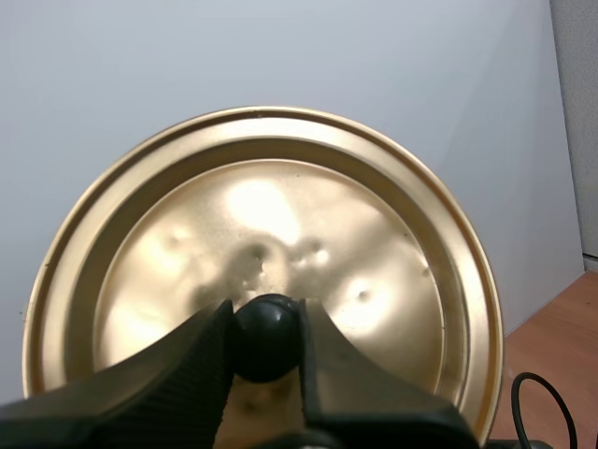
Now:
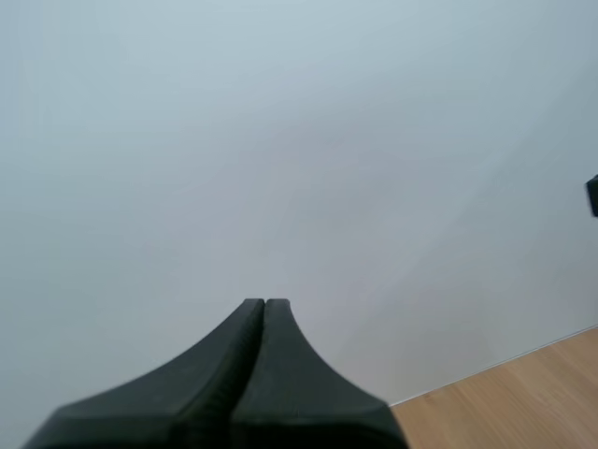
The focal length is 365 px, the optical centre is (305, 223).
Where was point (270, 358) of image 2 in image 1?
on the gripper
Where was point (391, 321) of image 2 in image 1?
hidden
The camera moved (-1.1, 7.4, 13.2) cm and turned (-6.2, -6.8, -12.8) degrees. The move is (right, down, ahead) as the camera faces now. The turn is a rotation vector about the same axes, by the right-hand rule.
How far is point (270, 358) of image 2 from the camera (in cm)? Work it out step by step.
Match in image 1: it moves with the camera, so can't triangulate
Estimated depth ≈ 7.8 cm
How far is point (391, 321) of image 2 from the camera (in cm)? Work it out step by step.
Match in image 1: hidden, so can't triangulate
Estimated depth ≈ 48.2 cm
